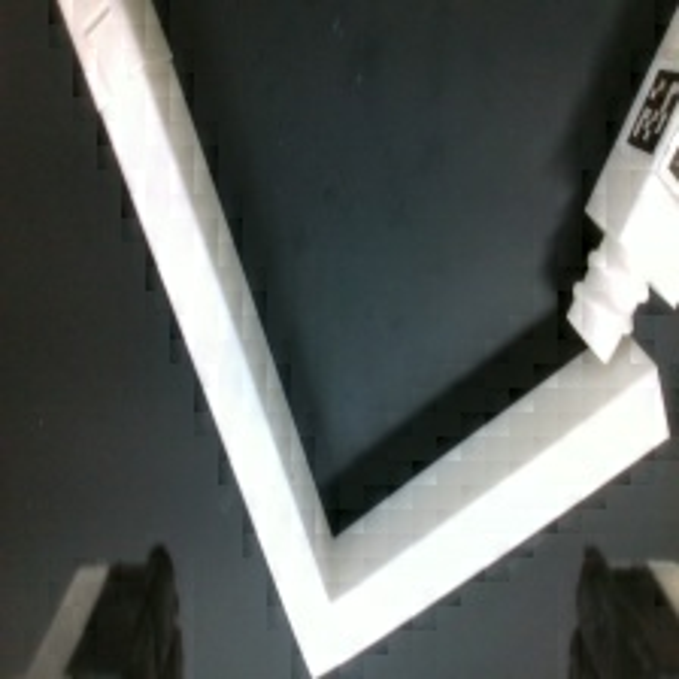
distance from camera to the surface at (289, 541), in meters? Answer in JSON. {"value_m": 0.217}
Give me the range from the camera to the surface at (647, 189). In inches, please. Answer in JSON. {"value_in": 7.2}
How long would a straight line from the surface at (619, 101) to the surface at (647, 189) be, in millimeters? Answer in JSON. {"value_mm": 32}
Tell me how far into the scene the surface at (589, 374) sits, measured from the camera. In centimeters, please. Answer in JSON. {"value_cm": 21.4}
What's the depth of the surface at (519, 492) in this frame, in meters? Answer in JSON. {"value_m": 0.212}
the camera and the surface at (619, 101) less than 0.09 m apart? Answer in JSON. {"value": false}
